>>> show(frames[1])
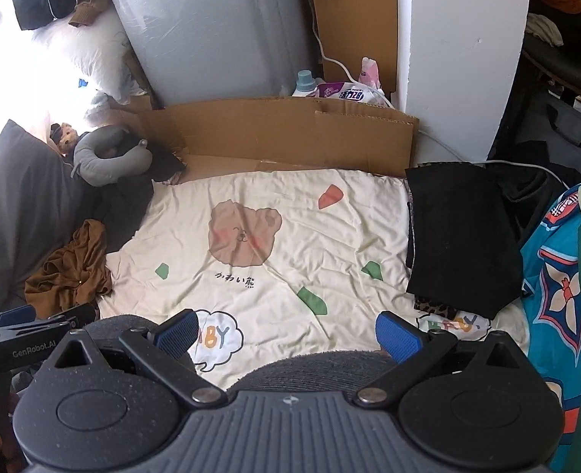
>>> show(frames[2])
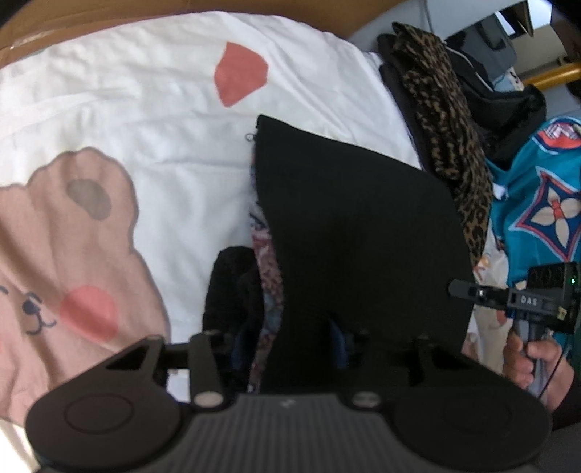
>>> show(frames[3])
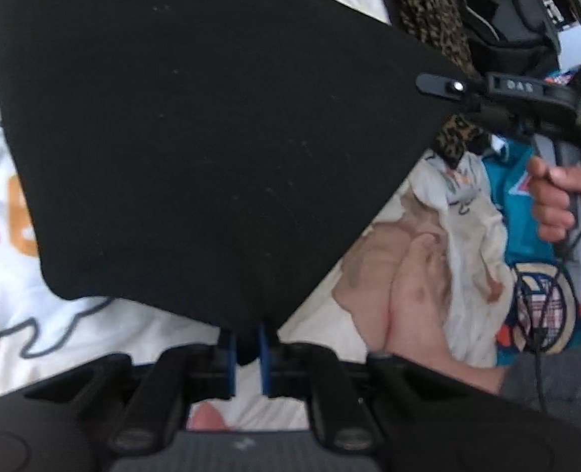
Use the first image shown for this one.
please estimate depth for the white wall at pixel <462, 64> 16.2 in
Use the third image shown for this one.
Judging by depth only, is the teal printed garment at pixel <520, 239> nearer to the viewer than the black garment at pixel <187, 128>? no
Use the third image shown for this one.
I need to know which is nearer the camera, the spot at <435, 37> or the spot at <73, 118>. the spot at <73, 118>
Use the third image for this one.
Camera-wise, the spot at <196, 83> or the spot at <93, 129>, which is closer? the spot at <93, 129>
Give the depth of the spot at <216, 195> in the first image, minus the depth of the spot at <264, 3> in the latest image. 20.0 in
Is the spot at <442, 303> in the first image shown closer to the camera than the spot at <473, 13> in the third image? yes
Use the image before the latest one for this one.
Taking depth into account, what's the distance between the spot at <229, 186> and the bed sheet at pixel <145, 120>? 3.2 in
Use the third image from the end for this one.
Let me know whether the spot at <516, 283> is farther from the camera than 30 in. no
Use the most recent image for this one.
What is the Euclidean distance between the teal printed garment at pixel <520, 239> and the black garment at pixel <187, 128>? 24.2 in
